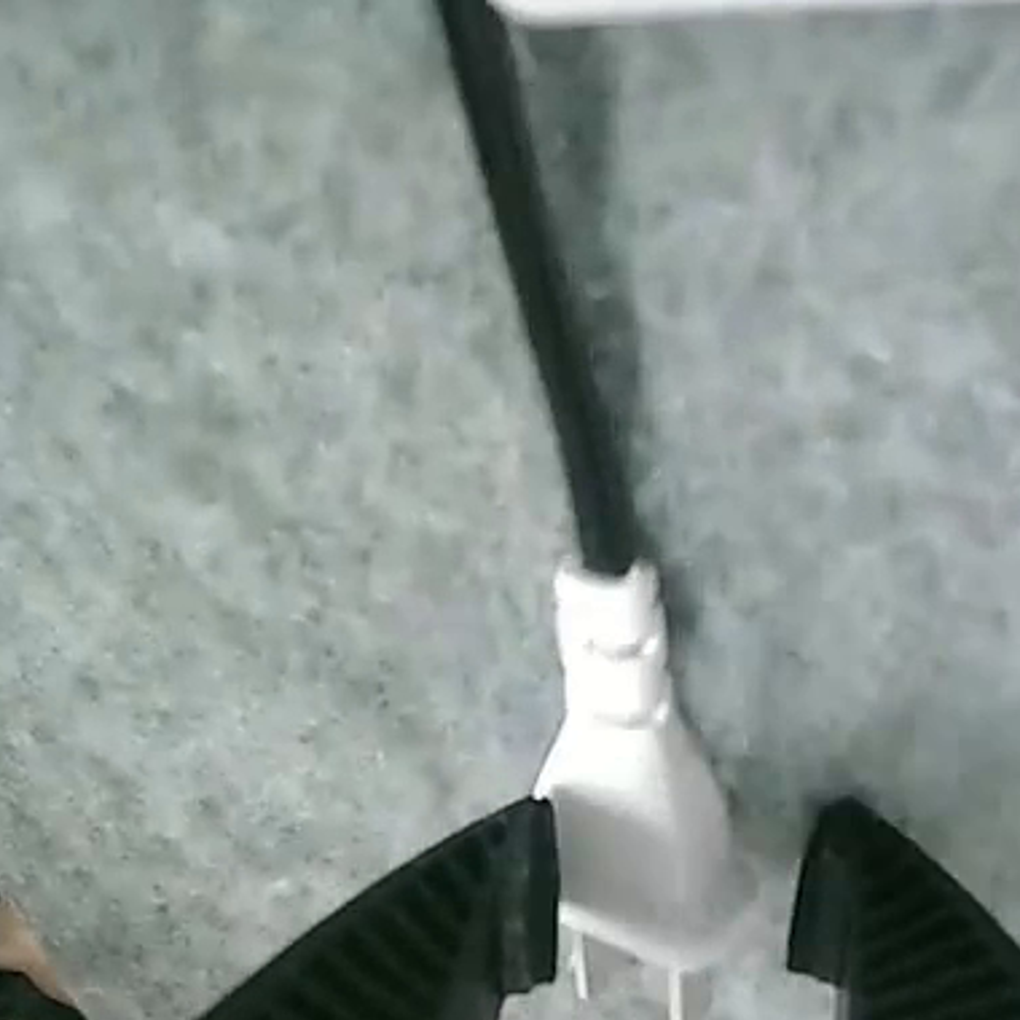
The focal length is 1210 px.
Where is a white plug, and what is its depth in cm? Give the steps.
Location: (658, 887)
Opposite edges: (557, 818), (717, 786)
Apparent span = √((717 − 557)² + (818 − 786)²) = 163 px
Physical span ≈ 1.7 cm
Distance = focal length × physical span ÷ apparent span = 1210 × 1.7 ÷ 163 = 12.6 cm
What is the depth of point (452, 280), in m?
0.100
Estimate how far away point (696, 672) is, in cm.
11.6
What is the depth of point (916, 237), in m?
0.086
